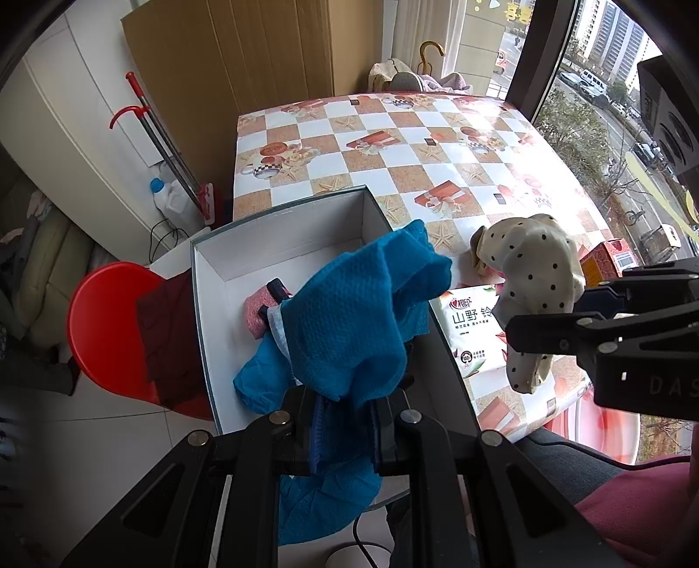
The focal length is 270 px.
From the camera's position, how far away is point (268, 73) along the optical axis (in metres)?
0.53

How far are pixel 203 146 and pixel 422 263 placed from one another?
3.412ft

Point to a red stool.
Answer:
[104,323]

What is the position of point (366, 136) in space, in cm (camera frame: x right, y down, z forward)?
(4.6, -31.3, 45.1)

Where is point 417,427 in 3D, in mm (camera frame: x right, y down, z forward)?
(23, 39, 72)

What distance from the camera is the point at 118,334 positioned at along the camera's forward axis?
458 millimetres

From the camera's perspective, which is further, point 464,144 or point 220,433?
point 464,144

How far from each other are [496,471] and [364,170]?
44.7cm

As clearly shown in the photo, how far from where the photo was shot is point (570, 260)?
90 mm

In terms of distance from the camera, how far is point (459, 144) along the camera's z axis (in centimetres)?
44.8

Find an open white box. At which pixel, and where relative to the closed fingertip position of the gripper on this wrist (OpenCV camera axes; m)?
(279, 238), offset (-0.075, -0.106, 0.177)

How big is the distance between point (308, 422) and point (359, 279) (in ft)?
0.15

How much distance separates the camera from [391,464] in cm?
6.4

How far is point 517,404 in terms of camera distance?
26.8 cm

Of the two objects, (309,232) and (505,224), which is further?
(309,232)

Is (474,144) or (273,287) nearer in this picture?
(273,287)

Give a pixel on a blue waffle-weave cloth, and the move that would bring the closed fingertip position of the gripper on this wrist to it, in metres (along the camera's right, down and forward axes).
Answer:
(349,306), offset (0.002, -0.033, -0.061)

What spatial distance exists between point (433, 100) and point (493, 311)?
0.65m

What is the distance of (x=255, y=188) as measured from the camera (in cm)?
40.5

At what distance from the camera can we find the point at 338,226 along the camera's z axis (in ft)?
1.06
